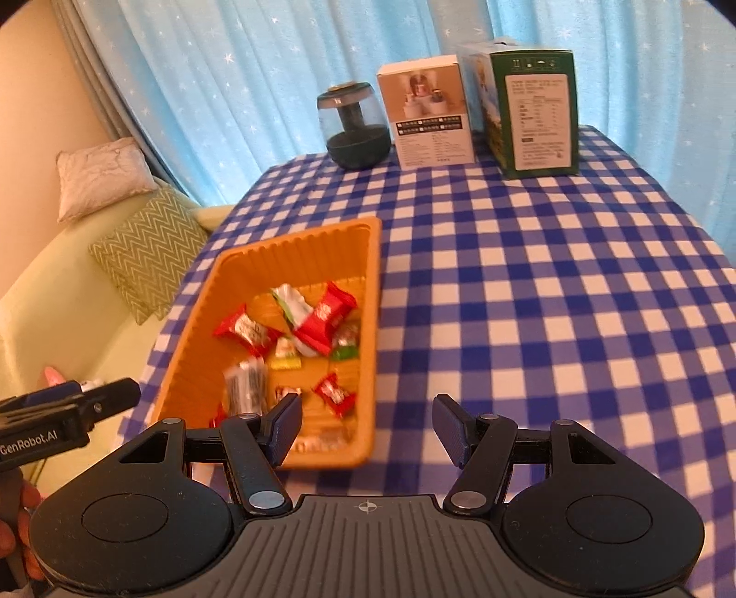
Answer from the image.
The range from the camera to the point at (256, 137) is nine hundred eighty-five millimetres.
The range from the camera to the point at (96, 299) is one thousand seven millimetres.
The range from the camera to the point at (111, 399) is one hundred fifty millimetres.
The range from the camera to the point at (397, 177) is five hundred fifty-seven millimetres.
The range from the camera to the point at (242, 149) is one thousand sixty-four millimetres.
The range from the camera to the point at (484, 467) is sixty-seven millimetres.
